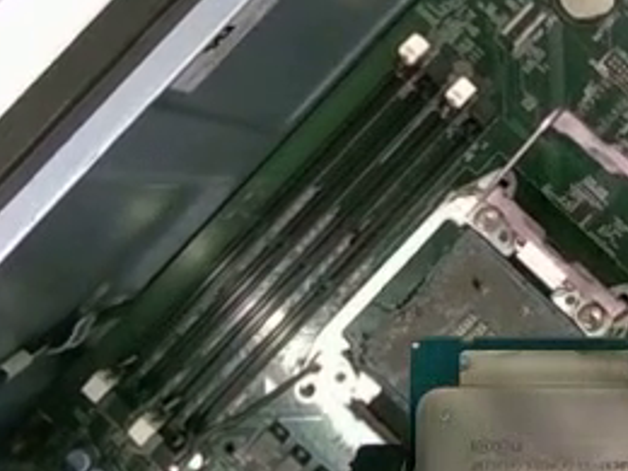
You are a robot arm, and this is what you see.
<question>Say which is nearer to the lens: point x=225, y=114 or point x=266, y=228.</question>
<answer>point x=225, y=114</answer>
<question>Checking: how far is point x=146, y=378 from my camera right now, in cm? Number only.</question>
<answer>33.7</answer>
<question>From where this photo was taken, how far away is point x=390, y=353, in cm? Number only.</question>
<answer>32.2</answer>
<question>please estimate depth for point x=535, y=216
Use cm. Number only.</question>
<answer>31.3</answer>
<question>the depth at point x=467, y=363, in cm? Number only.</question>
<answer>15.7</answer>
<question>Would you say point x=66, y=452 sits under 20 cm away from the camera? (yes/no)</question>
<answer>no</answer>
<question>From point x=467, y=363, how far is point x=146, y=378, in cm? Number only.</question>
<answer>19.7</answer>
